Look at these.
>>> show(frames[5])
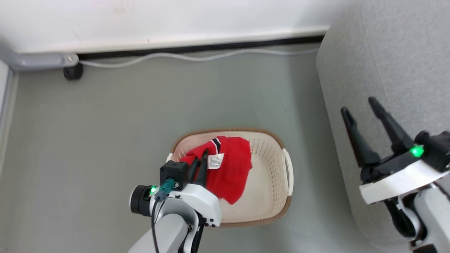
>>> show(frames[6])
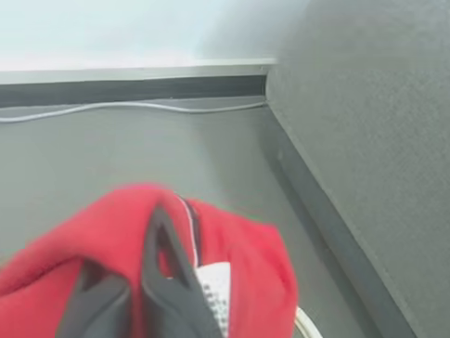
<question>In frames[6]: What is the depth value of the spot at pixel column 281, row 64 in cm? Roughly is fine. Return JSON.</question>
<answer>{"estimate_cm": 62}</answer>
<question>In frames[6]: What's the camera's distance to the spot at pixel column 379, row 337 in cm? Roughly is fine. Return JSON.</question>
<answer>{"estimate_cm": 59}</answer>
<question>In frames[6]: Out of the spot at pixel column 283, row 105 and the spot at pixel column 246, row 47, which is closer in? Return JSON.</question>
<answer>{"estimate": "spot at pixel column 283, row 105"}</answer>
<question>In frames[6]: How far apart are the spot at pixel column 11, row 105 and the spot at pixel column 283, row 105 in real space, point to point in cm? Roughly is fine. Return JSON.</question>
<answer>{"estimate_cm": 40}</answer>
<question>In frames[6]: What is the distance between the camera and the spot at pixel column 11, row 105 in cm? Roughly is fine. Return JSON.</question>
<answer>{"estimate_cm": 65}</answer>
